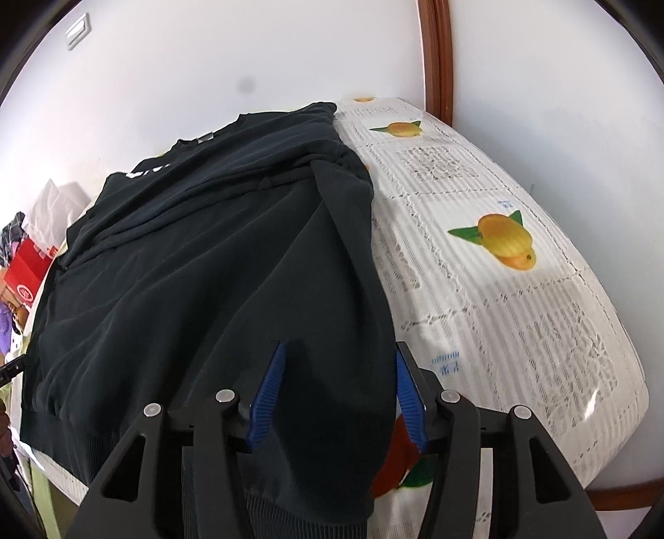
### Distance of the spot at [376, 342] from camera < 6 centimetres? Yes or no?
no

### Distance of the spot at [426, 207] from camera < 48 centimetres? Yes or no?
yes

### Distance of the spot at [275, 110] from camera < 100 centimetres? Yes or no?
yes

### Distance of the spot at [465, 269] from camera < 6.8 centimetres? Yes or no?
no

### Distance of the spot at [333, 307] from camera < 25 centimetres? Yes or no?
yes

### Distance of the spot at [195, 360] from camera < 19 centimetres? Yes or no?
yes

